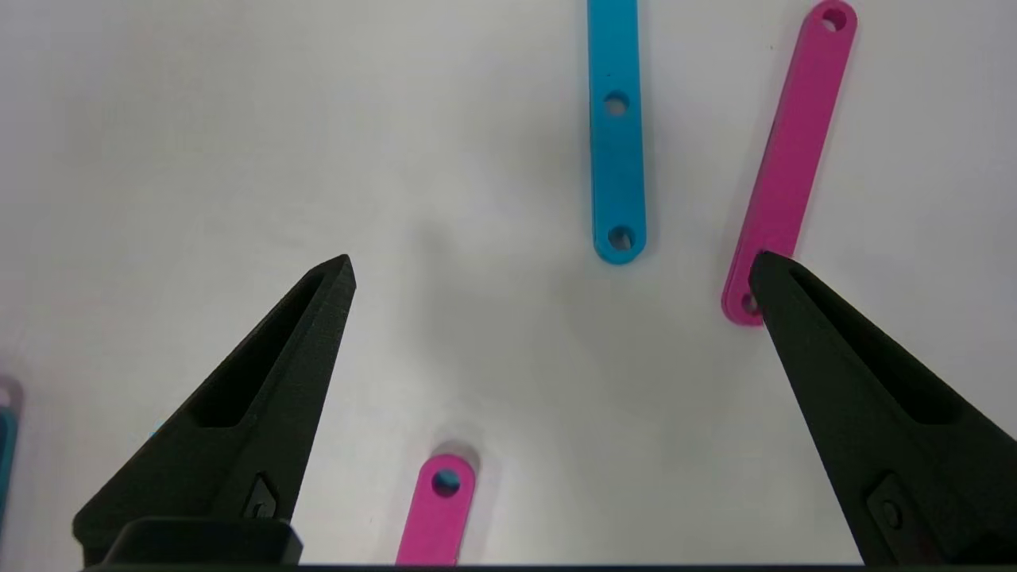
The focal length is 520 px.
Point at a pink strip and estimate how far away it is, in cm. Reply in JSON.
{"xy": [792, 153], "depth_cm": 18.6}
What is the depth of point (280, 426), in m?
0.09
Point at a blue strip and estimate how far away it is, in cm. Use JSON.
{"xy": [612, 114], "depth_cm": 19.4}
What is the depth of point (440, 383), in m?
0.19
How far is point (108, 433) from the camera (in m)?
0.19
